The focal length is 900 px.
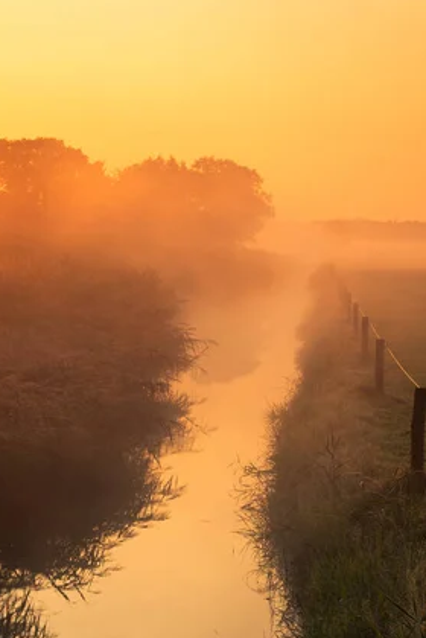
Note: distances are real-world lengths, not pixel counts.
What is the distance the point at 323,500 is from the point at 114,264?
2759 centimetres

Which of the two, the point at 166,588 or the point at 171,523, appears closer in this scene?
the point at 166,588

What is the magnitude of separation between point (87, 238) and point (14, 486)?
3745 centimetres

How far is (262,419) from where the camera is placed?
23.4 metres

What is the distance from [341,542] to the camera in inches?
437

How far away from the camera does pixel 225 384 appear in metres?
29.5

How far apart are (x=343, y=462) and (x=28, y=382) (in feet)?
33.4

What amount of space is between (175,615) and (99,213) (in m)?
62.2

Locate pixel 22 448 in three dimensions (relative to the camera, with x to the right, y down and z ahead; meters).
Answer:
(-4.11, 2.79, 19.48)

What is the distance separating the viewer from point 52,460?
63.6 ft

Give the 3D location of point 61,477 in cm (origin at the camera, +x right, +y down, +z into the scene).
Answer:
(-310, 324, 1849)

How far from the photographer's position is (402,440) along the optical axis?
1624 centimetres

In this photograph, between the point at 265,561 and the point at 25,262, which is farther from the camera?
the point at 25,262

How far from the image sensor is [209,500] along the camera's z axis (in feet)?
53.7

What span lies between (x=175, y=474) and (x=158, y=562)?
202 inches

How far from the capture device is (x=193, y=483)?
1759 cm

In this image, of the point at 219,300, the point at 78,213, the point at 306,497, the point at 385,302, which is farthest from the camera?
the point at 78,213

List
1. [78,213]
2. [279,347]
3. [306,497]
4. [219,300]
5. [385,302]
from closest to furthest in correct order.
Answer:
[306,497] < [279,347] < [385,302] < [219,300] < [78,213]

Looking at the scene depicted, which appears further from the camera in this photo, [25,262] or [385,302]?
[385,302]

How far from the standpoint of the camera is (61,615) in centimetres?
1140

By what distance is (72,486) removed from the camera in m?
17.8

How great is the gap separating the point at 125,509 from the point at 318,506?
4764mm

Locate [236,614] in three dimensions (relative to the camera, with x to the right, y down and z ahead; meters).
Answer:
(0.29, 3.68, 11.12)
